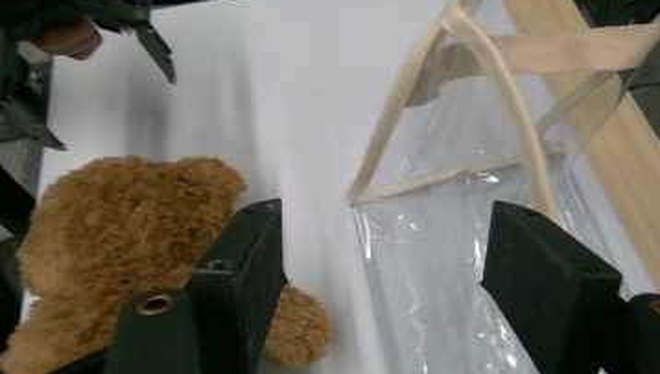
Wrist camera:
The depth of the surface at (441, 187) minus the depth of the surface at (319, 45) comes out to -3.5 in.
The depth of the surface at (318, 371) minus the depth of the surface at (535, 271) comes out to 8.7 in.
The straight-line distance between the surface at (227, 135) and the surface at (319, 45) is 5.6 in.
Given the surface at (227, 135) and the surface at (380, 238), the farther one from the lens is the surface at (227, 135).
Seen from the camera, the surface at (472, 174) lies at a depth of 14.0 in.
